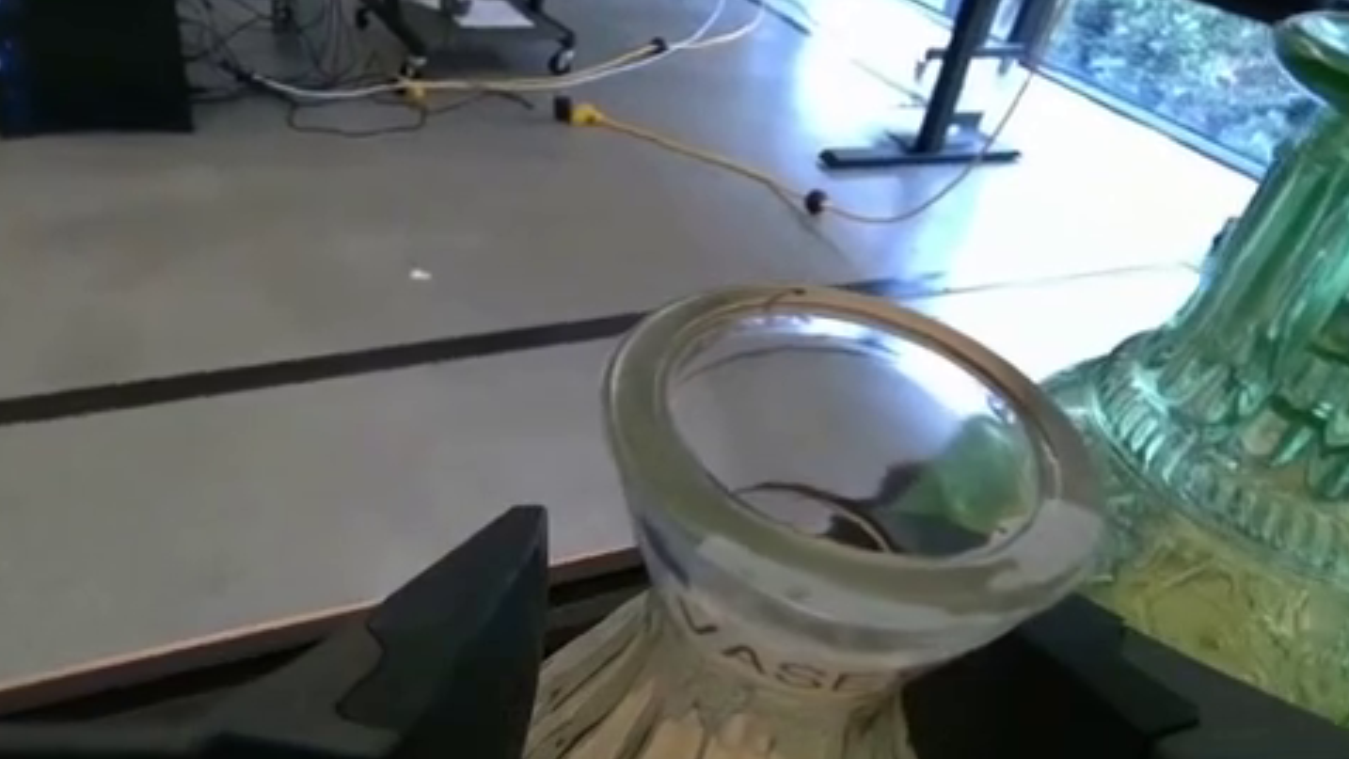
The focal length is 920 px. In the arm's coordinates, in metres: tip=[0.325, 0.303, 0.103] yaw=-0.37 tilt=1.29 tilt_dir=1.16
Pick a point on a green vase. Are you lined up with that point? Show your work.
Green vase: pixel (1299, 419)
Going straight down, the gripper lands at: (704, 544)
Error right in the image ~ 0.068 m
Error up in the image ~ 0.007 m
Image right, in the arm's axes = (cos(yaw), sin(yaw)) = (cos(-0.37), sin(-0.37)) = (0.932, -0.362)
Image up, in the arm's axes = (-sin(yaw), cos(yaw)) = (0.362, 0.932)
Move = error right * image right + error up * image up = 0.068 * (0.932, -0.362) + 0.007 * (0.362, 0.932) = (0.066, -0.018) m
Goal = tip + move = (0.325, 0.303) + (0.066, -0.018) = (0.391, 0.285) m
Distance to move = sqrt(0.066**2 + (-0.018)**2) = 0.068 m
Lined up (within 0.02 m)? 0.068 >= 0.02, so no
